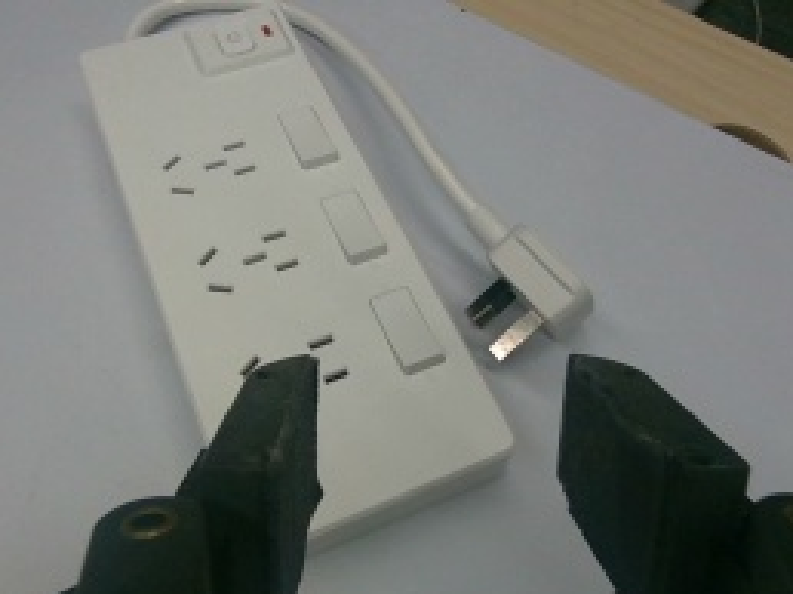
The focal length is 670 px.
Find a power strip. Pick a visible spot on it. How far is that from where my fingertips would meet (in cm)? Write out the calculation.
Where the fingertips would meet: at (432, 407), depth ~ 11.2 cm
Power strip: at (287, 275), depth ~ 22.1 cm
Forward = object depth - fingertip depth = 22.1 - 11.2 = 10.9 cm
Right of the fingertips ~ -3.9 cm
Down from the fingertips ~ -3.7 cm
Distance = sqrt(forward**2 + right**2 + down**2) = sqrt(10.9**2 + (-3.9)**2 + (-3.7)**2) = 12.2 cm
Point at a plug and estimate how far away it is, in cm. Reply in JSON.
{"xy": [536, 284], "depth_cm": 21.3}
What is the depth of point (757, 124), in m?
0.313
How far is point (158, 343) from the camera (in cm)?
23.7
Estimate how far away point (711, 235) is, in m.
0.264
